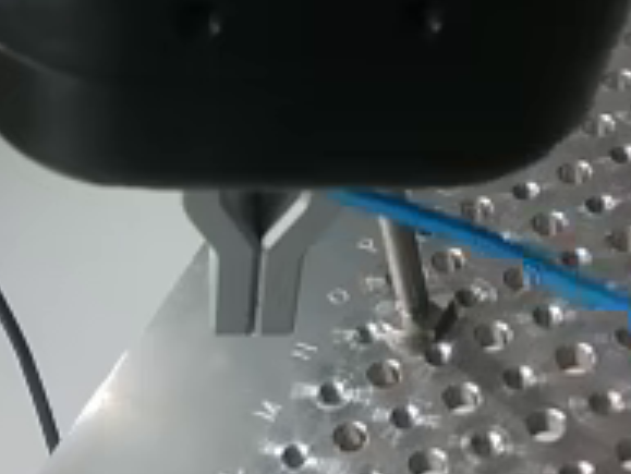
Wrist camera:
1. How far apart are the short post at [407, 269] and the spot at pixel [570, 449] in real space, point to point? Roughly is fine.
approx. 55 mm
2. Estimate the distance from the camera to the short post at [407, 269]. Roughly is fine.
approx. 248 mm
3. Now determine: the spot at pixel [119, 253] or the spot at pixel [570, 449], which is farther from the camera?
the spot at pixel [119, 253]
